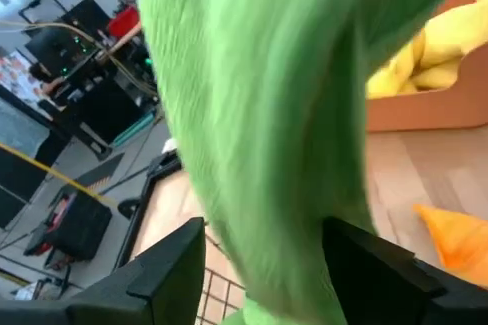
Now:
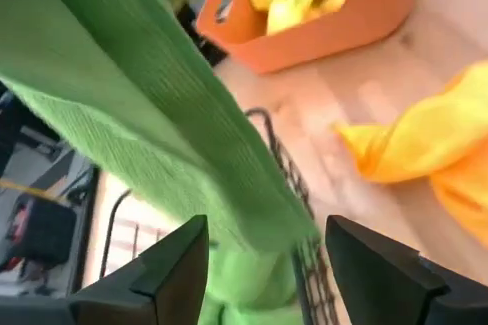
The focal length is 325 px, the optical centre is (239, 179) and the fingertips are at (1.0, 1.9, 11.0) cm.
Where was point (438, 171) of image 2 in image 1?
out of view
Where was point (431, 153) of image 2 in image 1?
out of view
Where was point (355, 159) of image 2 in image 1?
[438, 247]
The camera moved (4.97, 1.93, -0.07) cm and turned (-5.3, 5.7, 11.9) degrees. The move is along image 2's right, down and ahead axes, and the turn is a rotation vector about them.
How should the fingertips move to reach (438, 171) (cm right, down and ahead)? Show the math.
Match in image 1: out of view, so can't triangulate
Estimated depth ≈ 25.4 cm
Right of the camera ≈ 15.7 cm
Down from the camera ≈ -0.7 cm
From the fingertips = (right, down, depth) − fingertips = (15.7, -0.7, 25.4) − (1.0, 1.9, 11.0) = (14.7, -2.6, 14.4) cm
Between the fingers? no
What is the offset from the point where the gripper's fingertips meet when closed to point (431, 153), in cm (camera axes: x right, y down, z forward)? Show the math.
Match in image 1: out of view, so can't triangulate
Estimated depth ≈ 24.7 cm
Right of the camera = (x − centre x) × depth / focal length = (431 − 239) × 24.7 / 325 = 14.6 cm
Down from the camera = (y − centre y) × depth / focal length = (153 − 179) × 24.7 / 325 = -2.0 cm
From the fingertips = (right, down, depth) − fingertips = (14.6, -2.0, 24.7) − (1.0, 1.9, 11.0) = (13.6, -3.9, 13.7) cm
Between the fingers? no
